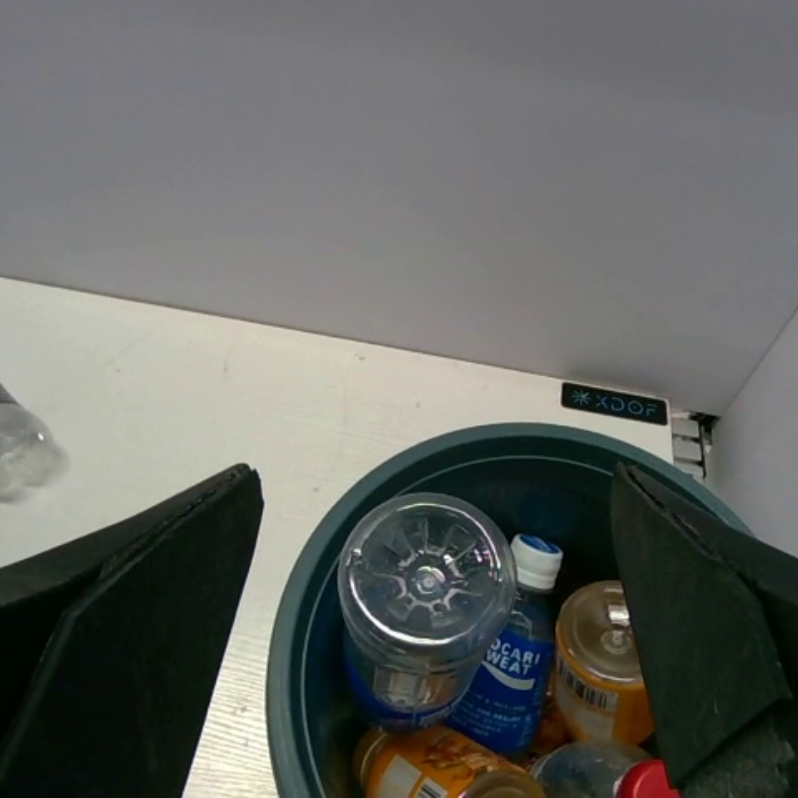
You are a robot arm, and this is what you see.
Q1. Tell me whether the red cap or the bottle at (426, 581) is closer to the end effector's fingertips.
A1. The bottle

Q2. Tell me whether the bin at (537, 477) or the blue label at (497, 714) is closer to the end effector's fingertips.
A2. The bin

